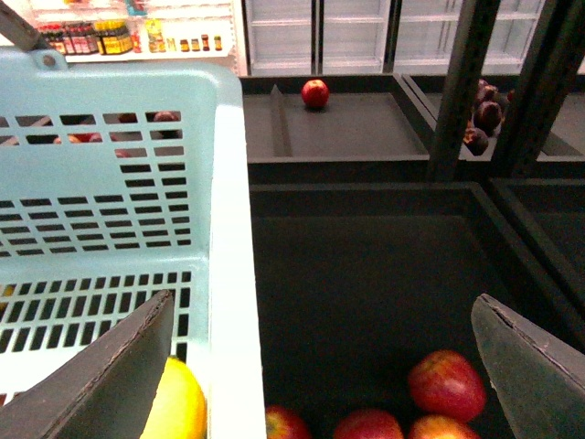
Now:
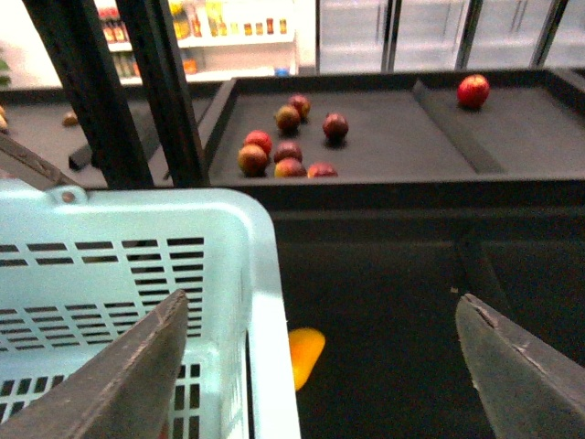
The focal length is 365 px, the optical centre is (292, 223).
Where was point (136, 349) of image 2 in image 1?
on the gripper
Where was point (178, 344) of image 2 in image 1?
on the gripper
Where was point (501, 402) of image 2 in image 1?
on the gripper
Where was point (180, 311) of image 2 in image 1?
on the gripper
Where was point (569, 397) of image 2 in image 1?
on the gripper
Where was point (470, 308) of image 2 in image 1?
on the gripper
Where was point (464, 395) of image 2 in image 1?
on the gripper
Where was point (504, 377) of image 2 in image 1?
on the gripper
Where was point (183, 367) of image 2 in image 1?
on the gripper
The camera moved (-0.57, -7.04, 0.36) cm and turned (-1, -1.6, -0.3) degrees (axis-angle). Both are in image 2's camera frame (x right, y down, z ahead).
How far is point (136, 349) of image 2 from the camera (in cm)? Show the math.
Same point in image 1: it moves with the camera, so can't triangulate
Depth ≈ 7.1 cm
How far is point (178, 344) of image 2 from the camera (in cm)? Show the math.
Same point in image 1: it moves with the camera, so can't triangulate
Depth ≈ 8.0 cm
